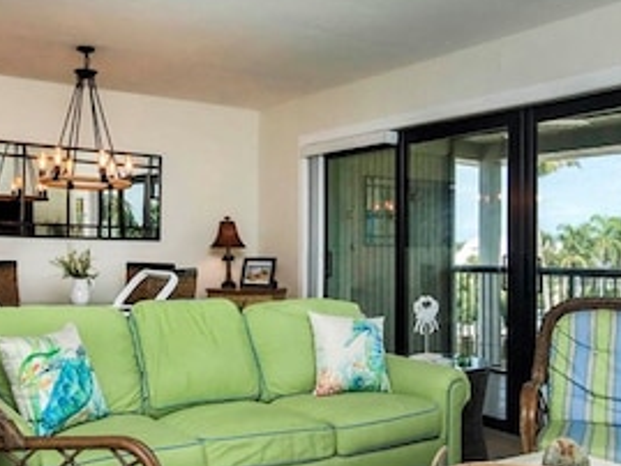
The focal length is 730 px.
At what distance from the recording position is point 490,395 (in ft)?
15.8

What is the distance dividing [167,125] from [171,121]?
0.06 meters

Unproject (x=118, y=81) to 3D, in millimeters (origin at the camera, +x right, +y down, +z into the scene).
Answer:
(-1492, -1152, 5758)

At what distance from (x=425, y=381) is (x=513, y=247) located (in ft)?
4.93

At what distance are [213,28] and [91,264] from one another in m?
2.23

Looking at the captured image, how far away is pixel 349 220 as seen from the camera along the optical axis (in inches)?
238

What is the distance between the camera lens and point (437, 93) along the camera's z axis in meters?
5.06

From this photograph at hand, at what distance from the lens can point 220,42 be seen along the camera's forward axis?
4.74 meters

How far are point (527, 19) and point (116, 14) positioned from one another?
2.30 metres

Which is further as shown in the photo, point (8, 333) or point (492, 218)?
point (492, 218)

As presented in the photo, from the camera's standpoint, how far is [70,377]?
2.64 metres

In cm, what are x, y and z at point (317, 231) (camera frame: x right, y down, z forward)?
(5, 1, 623)

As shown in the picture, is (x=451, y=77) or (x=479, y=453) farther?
(x=451, y=77)

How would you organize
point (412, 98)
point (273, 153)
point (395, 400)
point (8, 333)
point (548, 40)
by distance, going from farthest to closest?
1. point (273, 153)
2. point (412, 98)
3. point (548, 40)
4. point (395, 400)
5. point (8, 333)

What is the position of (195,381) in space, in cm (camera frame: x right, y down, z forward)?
(-51, 65, 312)

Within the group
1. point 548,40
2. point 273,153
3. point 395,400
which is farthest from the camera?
point 273,153

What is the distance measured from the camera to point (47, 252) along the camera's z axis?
5699mm

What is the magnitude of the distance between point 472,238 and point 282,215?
200cm

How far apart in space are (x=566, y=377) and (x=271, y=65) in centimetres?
305

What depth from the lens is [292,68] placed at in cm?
536

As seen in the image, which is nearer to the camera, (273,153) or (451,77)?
(451,77)

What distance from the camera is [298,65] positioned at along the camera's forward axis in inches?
208

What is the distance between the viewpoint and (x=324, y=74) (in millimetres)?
5559
